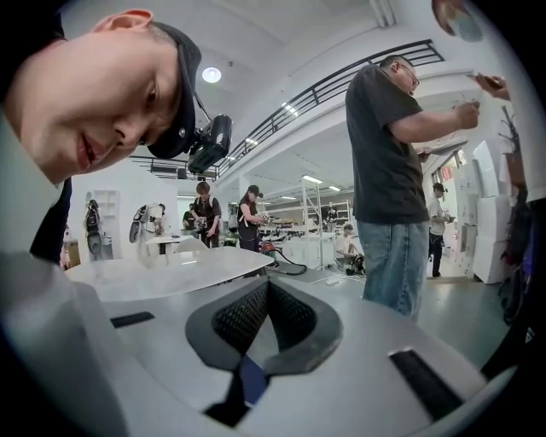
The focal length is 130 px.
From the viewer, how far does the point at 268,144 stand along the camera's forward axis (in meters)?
2.64

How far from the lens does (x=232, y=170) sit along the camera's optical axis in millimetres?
3953

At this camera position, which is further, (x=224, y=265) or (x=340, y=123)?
(x=340, y=123)

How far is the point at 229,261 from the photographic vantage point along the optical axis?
0.67 m

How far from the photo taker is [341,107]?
148.9cm

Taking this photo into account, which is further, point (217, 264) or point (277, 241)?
point (277, 241)

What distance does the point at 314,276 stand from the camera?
1.83m

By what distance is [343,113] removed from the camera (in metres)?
1.50

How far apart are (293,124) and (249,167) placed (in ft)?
5.52

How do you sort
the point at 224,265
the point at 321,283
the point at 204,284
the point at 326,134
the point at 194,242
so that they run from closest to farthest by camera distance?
the point at 204,284, the point at 224,265, the point at 194,242, the point at 321,283, the point at 326,134

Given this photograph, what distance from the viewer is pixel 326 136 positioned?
194.7cm

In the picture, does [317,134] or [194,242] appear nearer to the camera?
[194,242]

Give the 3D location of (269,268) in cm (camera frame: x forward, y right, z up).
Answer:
(233.3, -6.1, -100.8)

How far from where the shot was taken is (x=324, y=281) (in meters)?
1.62

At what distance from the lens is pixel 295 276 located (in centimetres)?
187.1

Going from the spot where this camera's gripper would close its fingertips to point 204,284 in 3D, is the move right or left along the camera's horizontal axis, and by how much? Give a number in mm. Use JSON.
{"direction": "left", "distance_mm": 237}

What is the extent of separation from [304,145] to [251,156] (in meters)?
1.47

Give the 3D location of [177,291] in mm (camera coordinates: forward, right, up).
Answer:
(335, -316, -254)

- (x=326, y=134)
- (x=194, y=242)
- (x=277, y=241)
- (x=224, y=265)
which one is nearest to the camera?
(x=224, y=265)

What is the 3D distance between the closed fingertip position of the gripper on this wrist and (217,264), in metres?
0.63

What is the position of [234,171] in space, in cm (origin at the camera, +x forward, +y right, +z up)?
(397.4, -124.4, 141.5)

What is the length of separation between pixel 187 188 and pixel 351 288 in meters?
5.63

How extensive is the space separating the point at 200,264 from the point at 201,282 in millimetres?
247

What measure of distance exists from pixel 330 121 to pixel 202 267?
243.2 cm

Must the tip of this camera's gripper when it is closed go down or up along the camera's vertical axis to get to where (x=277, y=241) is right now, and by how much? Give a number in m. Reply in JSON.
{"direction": "down", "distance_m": 0.547}

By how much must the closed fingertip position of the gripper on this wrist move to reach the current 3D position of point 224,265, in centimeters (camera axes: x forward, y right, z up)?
(49.3, -23.2, -20.1)

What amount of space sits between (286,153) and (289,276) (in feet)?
7.80
